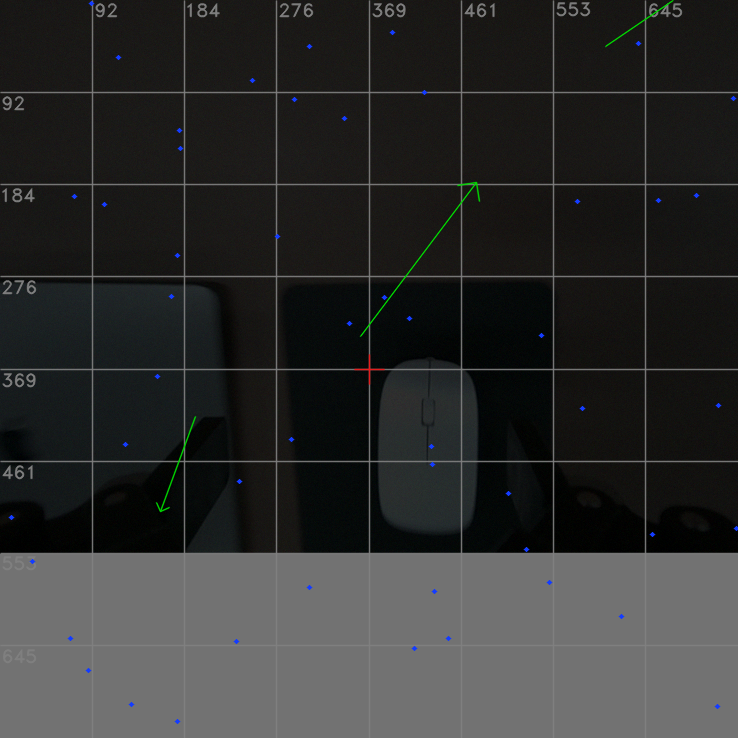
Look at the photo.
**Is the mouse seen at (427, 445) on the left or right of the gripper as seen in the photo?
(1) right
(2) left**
1

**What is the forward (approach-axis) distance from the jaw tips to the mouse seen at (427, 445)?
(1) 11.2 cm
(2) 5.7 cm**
1

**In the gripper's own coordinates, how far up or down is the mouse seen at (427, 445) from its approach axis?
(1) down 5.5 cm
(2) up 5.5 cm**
1

